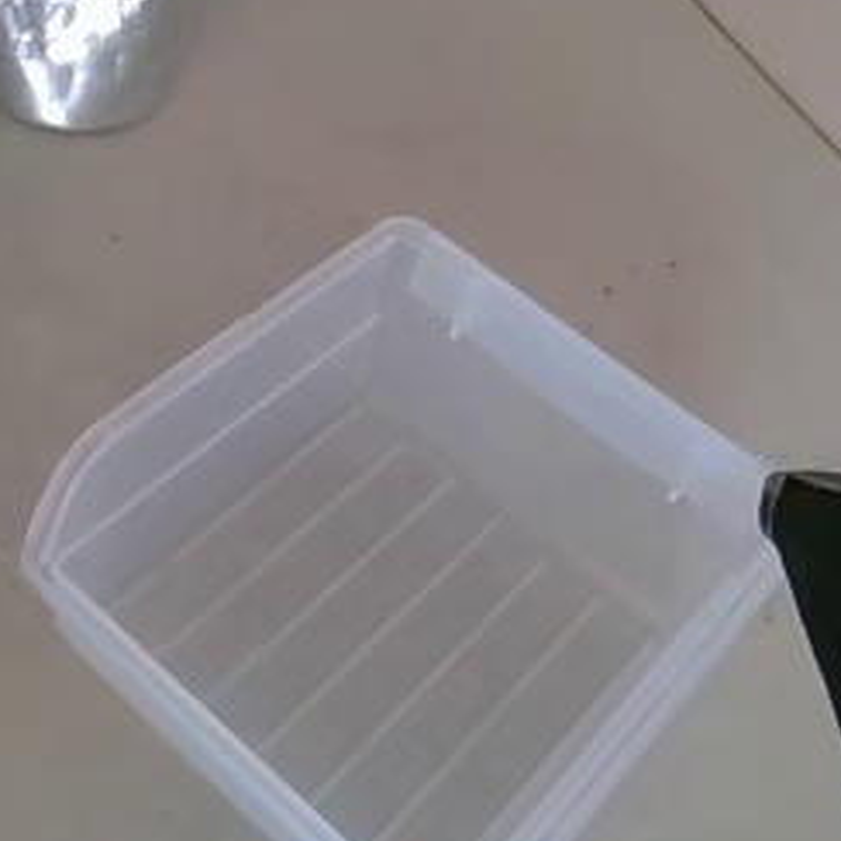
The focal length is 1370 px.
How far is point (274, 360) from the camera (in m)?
0.26
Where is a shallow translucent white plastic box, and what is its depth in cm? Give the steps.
Location: (394, 556)
Opposite edges: (177, 366), (633, 756)
Span in the image = sqrt((633 - 177)**2 + (756 - 366)**2) = 600 px
Real span ~ 11.5 cm
Depth = focal length * real span / span in the image = 1370 * 11.5 / 600 = 26.3 cm
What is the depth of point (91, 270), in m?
0.32
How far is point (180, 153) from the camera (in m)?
0.35
